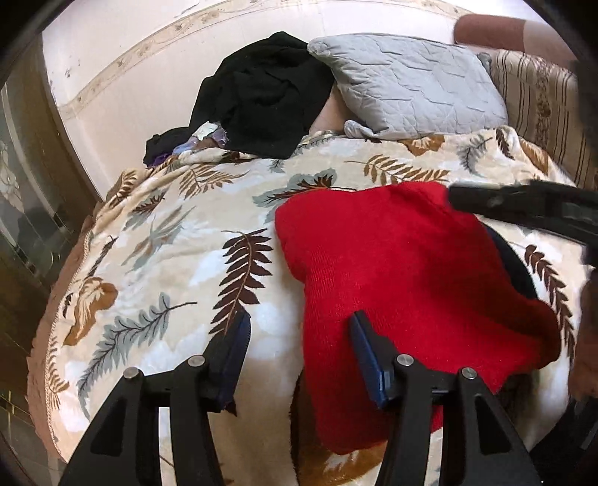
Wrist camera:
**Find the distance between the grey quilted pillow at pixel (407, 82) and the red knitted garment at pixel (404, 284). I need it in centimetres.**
Roughly 52.8 cm.

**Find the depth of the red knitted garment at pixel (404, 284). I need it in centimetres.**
Roughly 14.0 cm.

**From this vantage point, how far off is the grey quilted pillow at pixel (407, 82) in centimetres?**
Roughly 37.7 cm.

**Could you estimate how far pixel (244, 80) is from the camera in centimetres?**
Roughly 48.0 cm.

